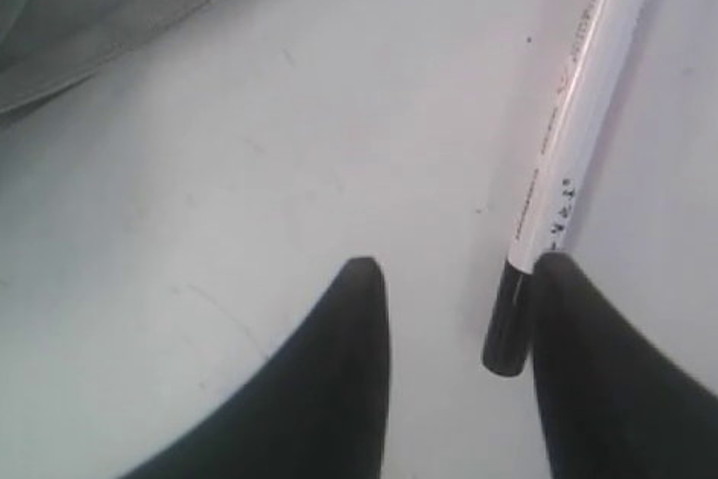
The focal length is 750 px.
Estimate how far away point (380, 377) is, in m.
0.110
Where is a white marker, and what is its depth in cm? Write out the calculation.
Pixel: (584, 90)
Edges: (546, 128), (595, 145)
Size in the image = √((595 - 546)² + (145 - 128)²) = 52 px
Real size ≈ 1.5 cm
Distance from the camera = focal length × real size / size in the image = 750 × 1.5 / 52 = 21.6 cm
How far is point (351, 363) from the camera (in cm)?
8.9
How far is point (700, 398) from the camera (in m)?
0.076
